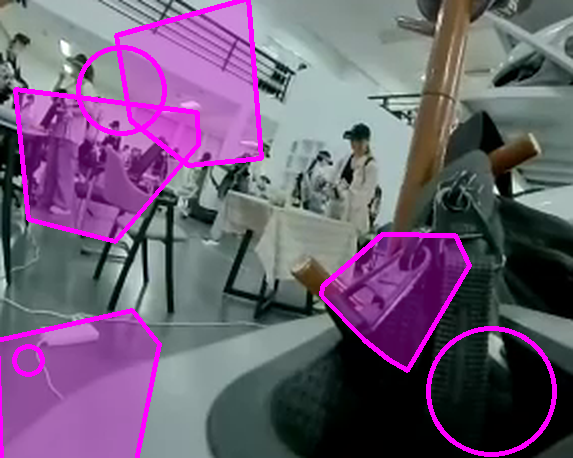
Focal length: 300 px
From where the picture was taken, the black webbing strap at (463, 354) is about 0.08 metres away.
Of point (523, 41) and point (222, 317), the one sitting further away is point (222, 317).
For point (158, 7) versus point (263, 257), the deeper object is point (158, 7).
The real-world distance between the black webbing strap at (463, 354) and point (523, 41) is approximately 0.68 metres.
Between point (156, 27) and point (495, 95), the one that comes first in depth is point (495, 95).
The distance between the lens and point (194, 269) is 2.78 metres.
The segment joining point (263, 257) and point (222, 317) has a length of 0.50 metres.
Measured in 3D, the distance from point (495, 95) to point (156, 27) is 5.86 metres.
